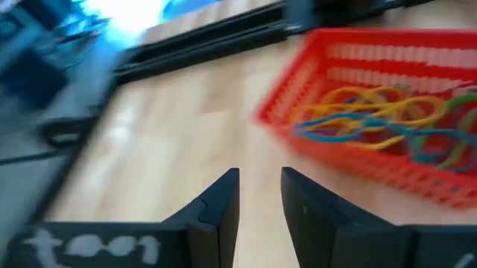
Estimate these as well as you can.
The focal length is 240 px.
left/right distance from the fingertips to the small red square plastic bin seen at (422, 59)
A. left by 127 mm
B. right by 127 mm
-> B. right by 127 mm
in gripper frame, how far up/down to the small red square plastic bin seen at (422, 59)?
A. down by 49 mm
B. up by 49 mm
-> B. up by 49 mm
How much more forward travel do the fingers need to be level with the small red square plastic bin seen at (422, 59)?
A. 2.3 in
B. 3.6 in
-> B. 3.6 in
